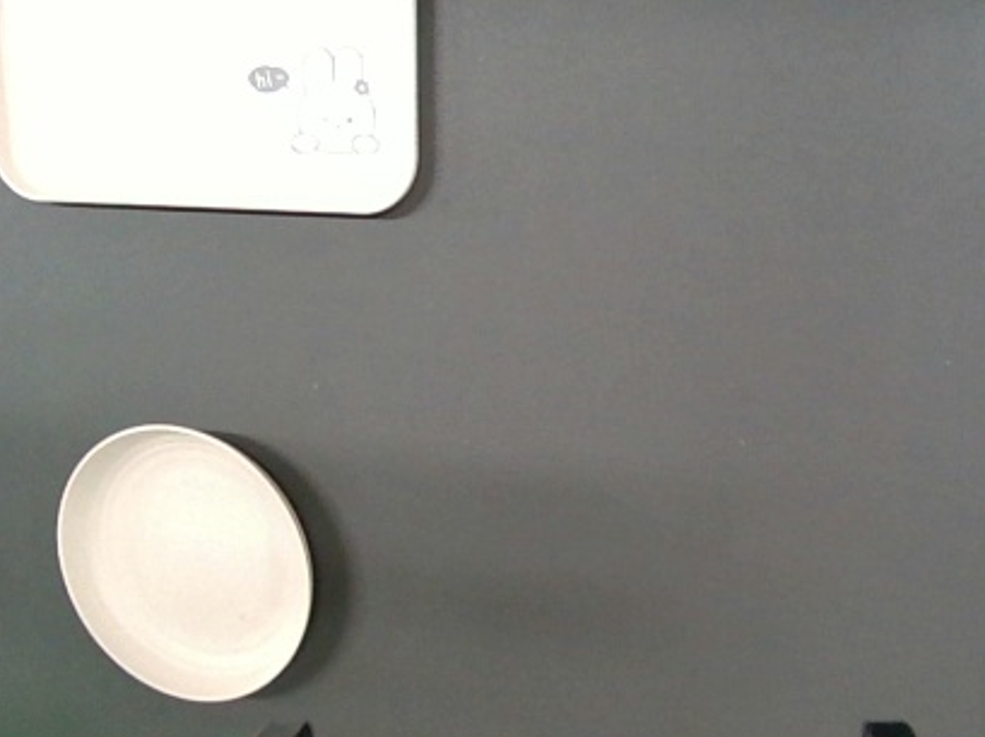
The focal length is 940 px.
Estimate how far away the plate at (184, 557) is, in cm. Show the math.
Actual size ≈ 20.1 cm
Edges: (82, 459), (286, 663)
Apparent size = √((286 - 82)² + (663 - 459)²) = 288 px
Depth = focal length × actual size / apparent size = 940 × 20.1 / 288 = 65.6 cm
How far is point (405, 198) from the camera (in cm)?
57.1
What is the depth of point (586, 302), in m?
0.560
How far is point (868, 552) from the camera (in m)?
0.555
